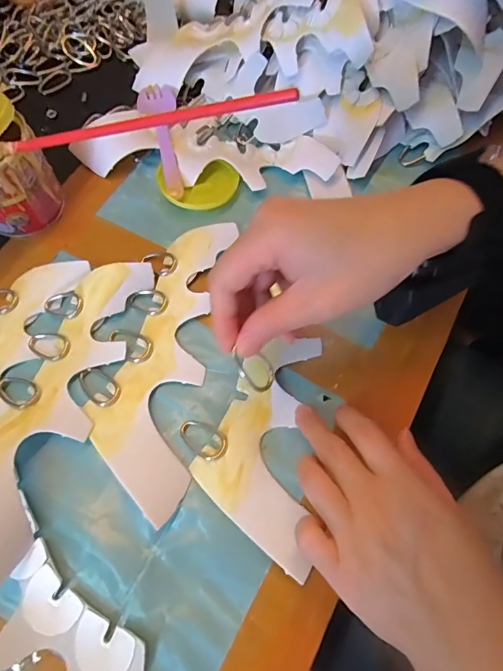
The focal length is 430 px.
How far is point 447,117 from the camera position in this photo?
1.144 ft

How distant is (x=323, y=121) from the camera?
0.358 m

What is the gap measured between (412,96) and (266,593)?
35.9cm

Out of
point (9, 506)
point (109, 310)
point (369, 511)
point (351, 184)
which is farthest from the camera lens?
point (351, 184)

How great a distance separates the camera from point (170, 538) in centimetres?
26.6

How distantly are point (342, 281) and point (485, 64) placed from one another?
0.838ft

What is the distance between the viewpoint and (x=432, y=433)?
0.506 m

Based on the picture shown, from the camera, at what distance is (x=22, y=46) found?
410 mm

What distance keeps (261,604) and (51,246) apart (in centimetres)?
29.1

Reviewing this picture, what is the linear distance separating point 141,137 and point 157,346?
0.591ft

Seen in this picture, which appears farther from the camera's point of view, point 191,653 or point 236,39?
point 236,39

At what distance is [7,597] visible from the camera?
0.251 meters

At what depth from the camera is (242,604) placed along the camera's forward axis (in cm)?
25.5

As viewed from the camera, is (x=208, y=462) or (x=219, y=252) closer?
(x=208, y=462)

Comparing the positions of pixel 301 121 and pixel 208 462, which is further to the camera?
pixel 301 121

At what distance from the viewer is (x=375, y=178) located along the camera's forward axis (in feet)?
1.197

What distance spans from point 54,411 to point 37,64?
1.111 feet

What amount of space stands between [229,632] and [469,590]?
135 mm

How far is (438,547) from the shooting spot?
0.702 ft

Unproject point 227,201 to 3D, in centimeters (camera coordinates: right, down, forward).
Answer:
(-2.0, -11.0, 35.3)

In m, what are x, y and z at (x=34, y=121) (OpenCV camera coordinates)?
(-0.192, -0.190, 0.381)

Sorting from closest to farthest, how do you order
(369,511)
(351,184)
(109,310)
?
(369,511), (109,310), (351,184)

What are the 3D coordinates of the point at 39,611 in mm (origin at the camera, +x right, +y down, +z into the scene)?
(-122, 158, 247)
